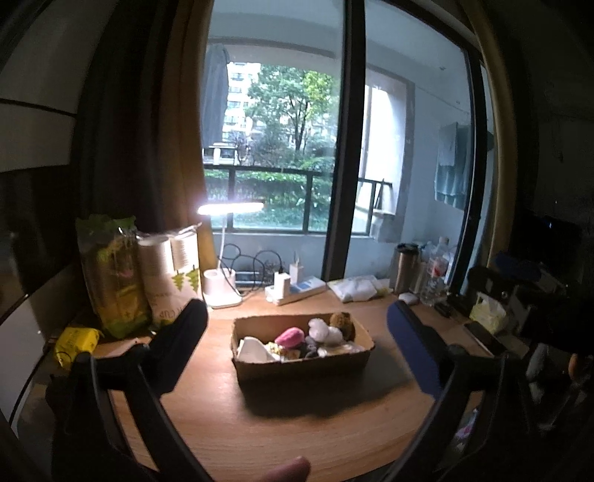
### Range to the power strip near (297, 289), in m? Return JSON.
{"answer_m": 0.673}

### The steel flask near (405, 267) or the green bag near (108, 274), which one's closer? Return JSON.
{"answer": "green bag"}

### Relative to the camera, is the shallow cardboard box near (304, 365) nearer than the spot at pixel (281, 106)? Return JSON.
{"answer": true}

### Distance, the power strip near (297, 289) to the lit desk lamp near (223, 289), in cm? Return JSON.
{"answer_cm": 21.9}

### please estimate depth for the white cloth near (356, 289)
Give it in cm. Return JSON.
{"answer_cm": 68.3}

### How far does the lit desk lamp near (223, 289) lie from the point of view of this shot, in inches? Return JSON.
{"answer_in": 23.6}

